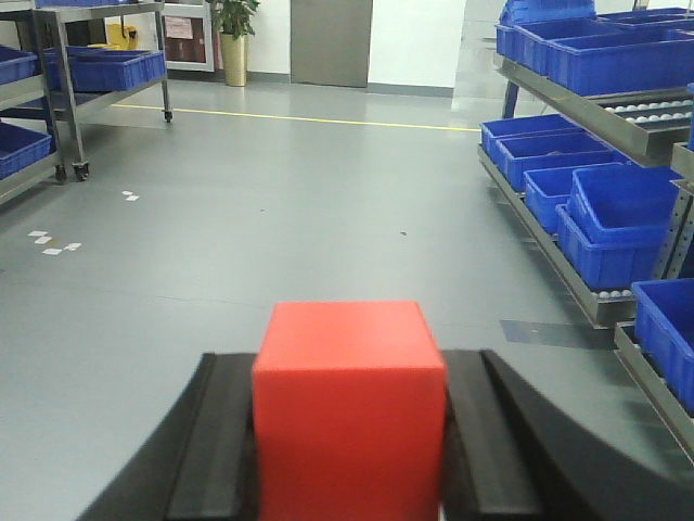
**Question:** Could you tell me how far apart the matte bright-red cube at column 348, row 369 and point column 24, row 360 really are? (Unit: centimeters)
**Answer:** About 180 cm.

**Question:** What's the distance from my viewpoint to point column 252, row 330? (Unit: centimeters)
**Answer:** Approximately 176 cm.

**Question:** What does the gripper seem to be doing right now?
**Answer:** It seems to be holding a red block up above the floor.

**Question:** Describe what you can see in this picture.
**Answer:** A red block sits between two dark gripper fingers in a room with a smooth grey-green floor, metal racks of blue bins on both sides, and a potted plant and a grey door at the back.

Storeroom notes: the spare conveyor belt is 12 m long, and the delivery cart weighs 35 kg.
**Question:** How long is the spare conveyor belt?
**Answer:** The spare conveyor belt is 12 m long.

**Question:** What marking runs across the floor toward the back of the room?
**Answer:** A thin yellow line

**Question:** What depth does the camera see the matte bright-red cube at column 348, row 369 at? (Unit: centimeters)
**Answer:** 9 cm, roughly.

